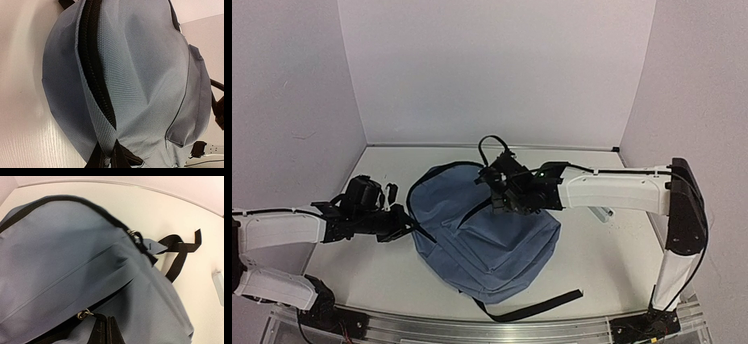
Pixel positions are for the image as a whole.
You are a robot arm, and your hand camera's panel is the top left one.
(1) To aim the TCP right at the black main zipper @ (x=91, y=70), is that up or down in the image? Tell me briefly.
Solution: I'd say up.
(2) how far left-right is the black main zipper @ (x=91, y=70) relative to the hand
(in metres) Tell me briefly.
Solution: I'd say 0.010 meters to the left.
